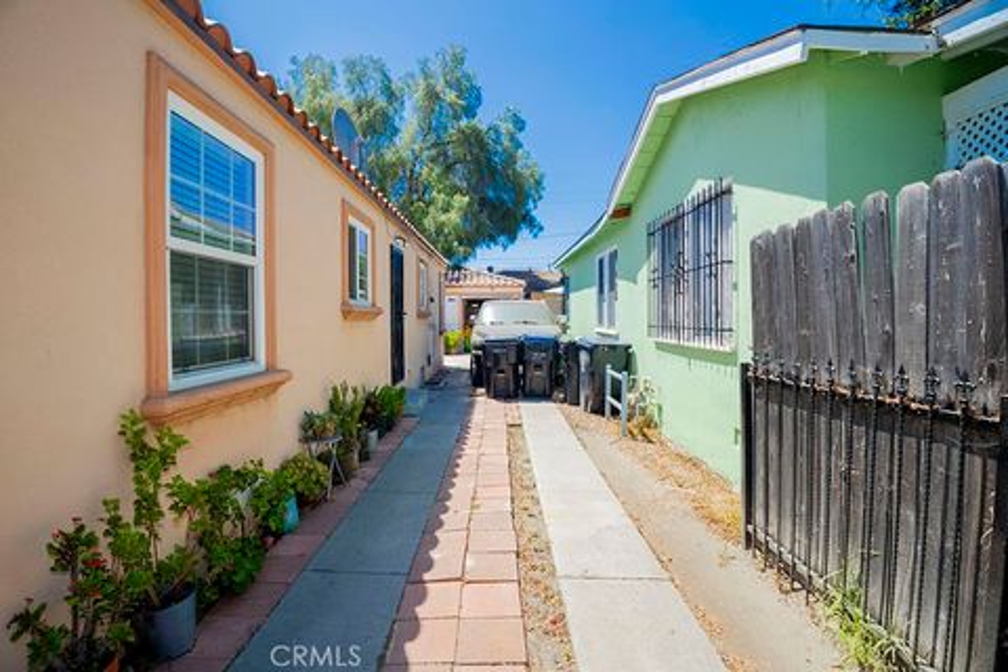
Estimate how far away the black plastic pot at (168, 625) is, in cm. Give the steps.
Endpoints: (194, 590), (159, 660)
Real size ≈ 36.6 cm
Size in pixels = sqrt((194 - 159)^2 + (660 - 590)^2) = 78 px
Focal length ≈ 530 px
Depth = focal length * real size / size in pixels = 530 * 36.6 / 78 = 248.7 cm
